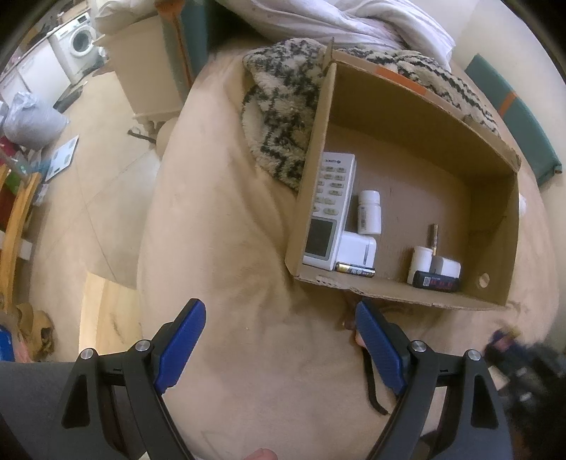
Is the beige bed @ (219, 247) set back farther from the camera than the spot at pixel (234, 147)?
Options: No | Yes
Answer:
No
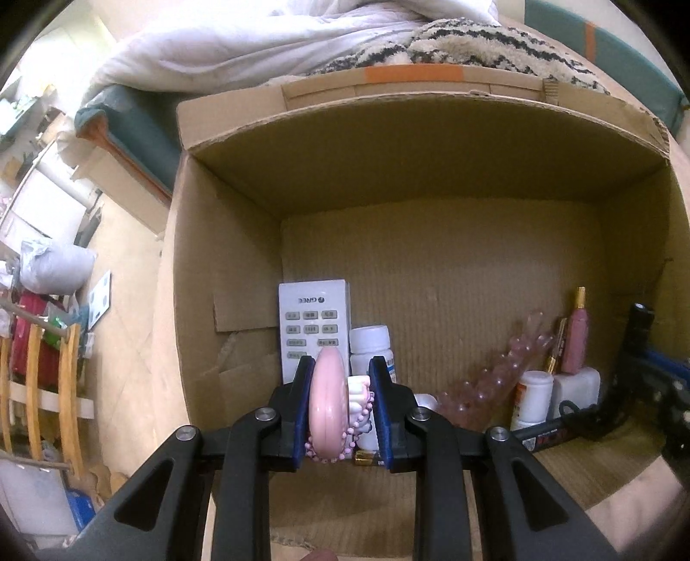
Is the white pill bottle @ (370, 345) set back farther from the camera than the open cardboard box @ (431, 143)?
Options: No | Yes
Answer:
Yes
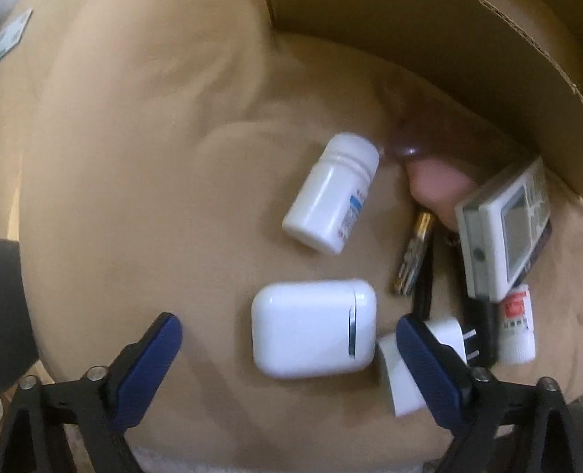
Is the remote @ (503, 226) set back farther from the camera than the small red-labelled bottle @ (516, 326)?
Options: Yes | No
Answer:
No
